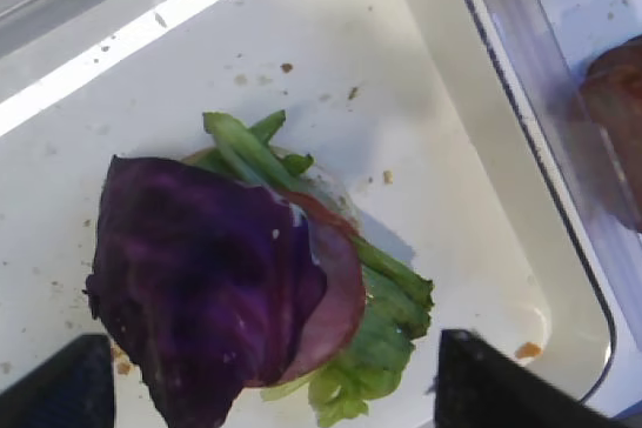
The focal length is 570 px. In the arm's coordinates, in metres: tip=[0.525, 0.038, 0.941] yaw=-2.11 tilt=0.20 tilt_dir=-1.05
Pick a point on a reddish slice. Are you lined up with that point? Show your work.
Reddish slice: at (340, 298)
Going straight down, the gripper lands at: (256, 303)
Error right in the picture ≈ 0.026 m
Error up in the picture ≈ -0.001 m
Picture right, in the arm's axes = (cos(yaw), sin(yaw)) = (cos(-2.11), sin(-2.11)) = (-0.513, -0.858)
Picture up, in the arm's axes = (-sin(yaw), cos(yaw)) = (0.858, -0.513)
Move = error right × picture right + error up × picture up = 0.026 × (-0.513, -0.858) + (-0.001) × (0.858, -0.513) = (-0.014, -0.022) m
Target = tip + move = (0.525, 0.038) + (-0.014, -0.022) = (0.511, 0.016) m
Distance to move = √((-0.014)² + (-0.022)²) = 0.026 m
Lined up (within 0.02 m)? 0.026 ≥ 0.02, so no
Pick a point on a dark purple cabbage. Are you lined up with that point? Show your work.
Dark purple cabbage: at (199, 279)
Going straight down, the gripper lands at: (256, 303)
Error right in the picture ≈ -0.016 m
Error up in the picture ≈ 0.008 m
Picture right, in the arm's axes = (cos(yaw), sin(yaw)) = (cos(-2.11), sin(-2.11)) = (-0.513, -0.858)
Picture up, in the arm's axes = (-sin(yaw), cos(yaw)) = (0.858, -0.513)
Move = error right × picture right + error up × picture up = -0.016 × (-0.513, -0.858) + 0.008 × (0.858, -0.513) = (0.015, 0.010) m
Target = tip + move = (0.525, 0.038) + (0.015, 0.010) = (0.540, 0.048) m
Distance to move = √(0.015² + 0.010²) = 0.018 m
Lined up (within 0.02 m)? 0.018 < 0.02, so yes
